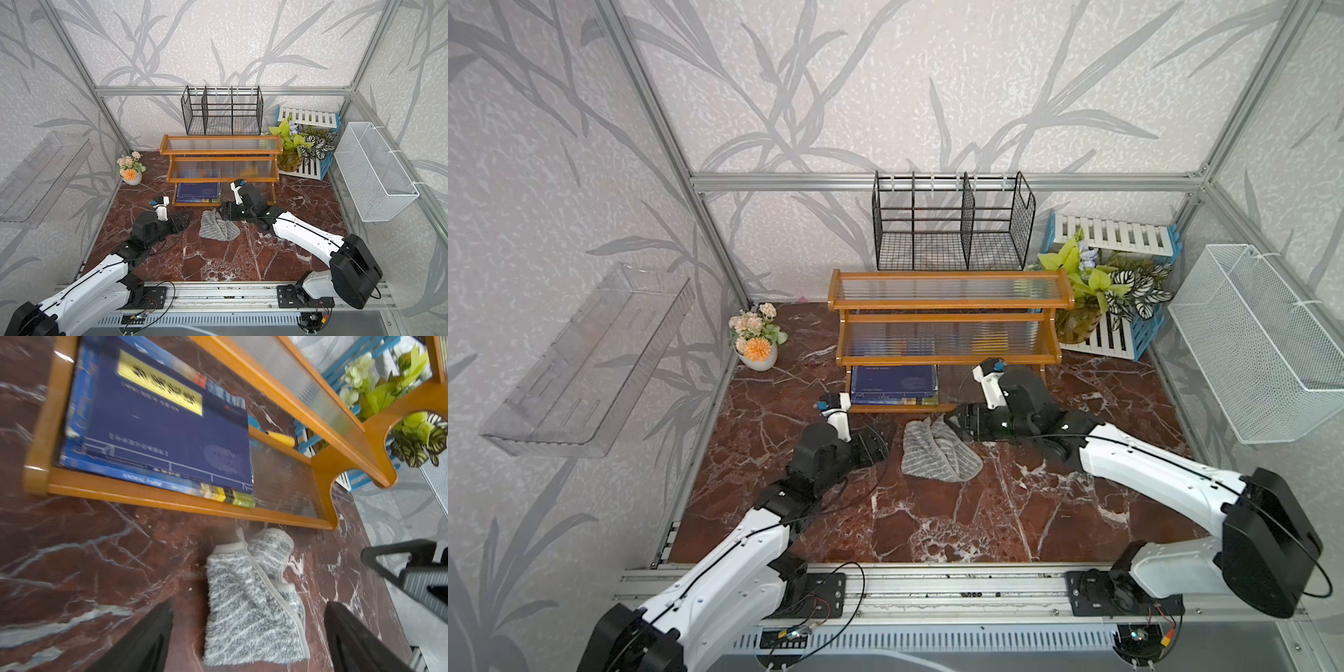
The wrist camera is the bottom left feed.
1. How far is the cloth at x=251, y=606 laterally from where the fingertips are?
My estimate is 3 mm right.
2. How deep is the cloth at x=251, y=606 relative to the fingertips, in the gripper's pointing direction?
Roughly 77 mm ahead of the tips.
